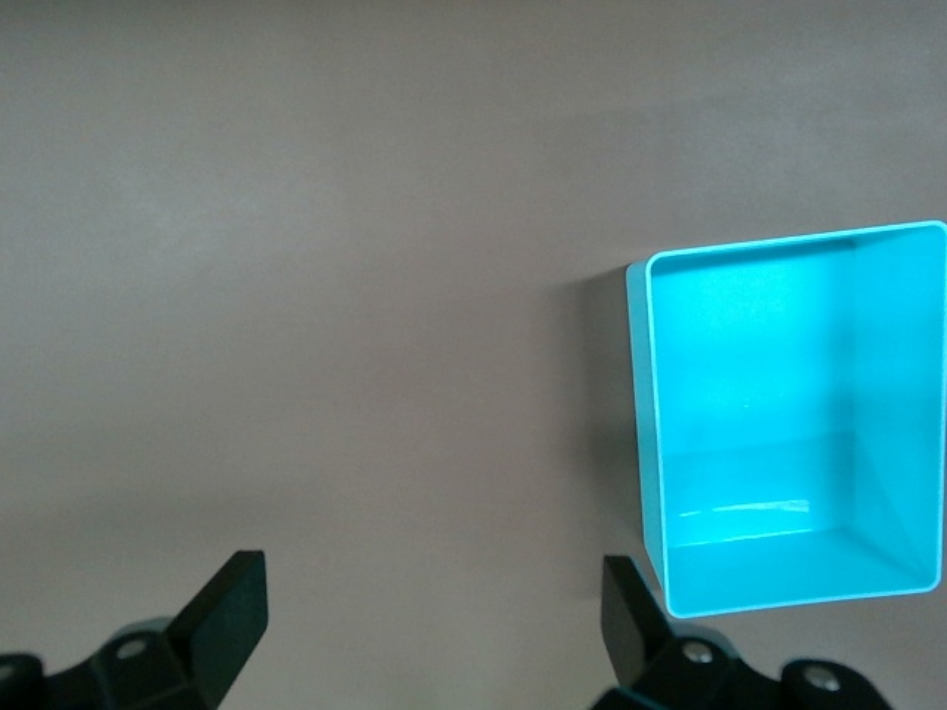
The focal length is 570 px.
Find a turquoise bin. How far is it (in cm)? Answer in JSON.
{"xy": [787, 355], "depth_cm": 56.6}
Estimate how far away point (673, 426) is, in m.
0.58
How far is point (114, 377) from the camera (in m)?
0.57
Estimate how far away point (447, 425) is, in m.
0.58
